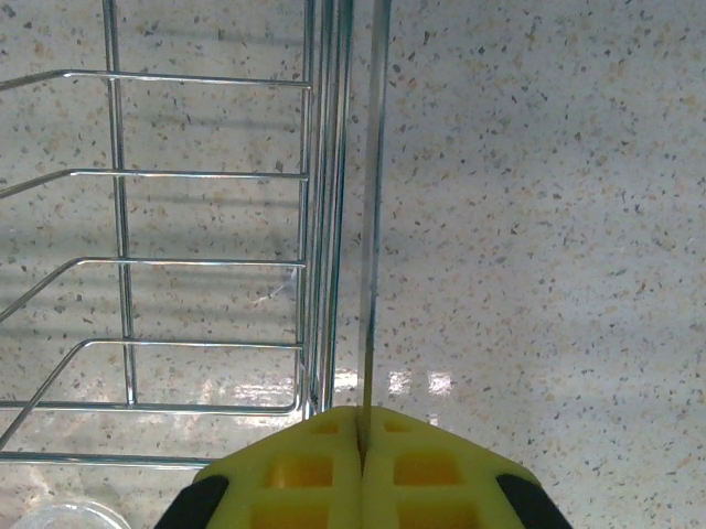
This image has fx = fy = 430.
(1) Can you tell how far the point at (606, 436) is from the camera?
Solution: 20.0 cm.
(2) Find the depth of the point at (163, 312).
Solution: 18.1 cm.
(3) Distance of the point at (4, 366) from the lens?
Solution: 18.4 cm.
(4) Would you say the point at (213, 254) lies more than 10 cm from where the camera is? Write 1 for yes and 0 for no.
Solution: 1
(5) How far away from the viewer does the point at (226, 369) sit?
Solution: 18.7 cm.
